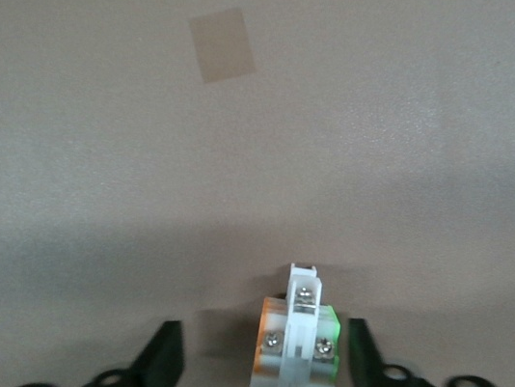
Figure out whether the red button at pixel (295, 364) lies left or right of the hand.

right

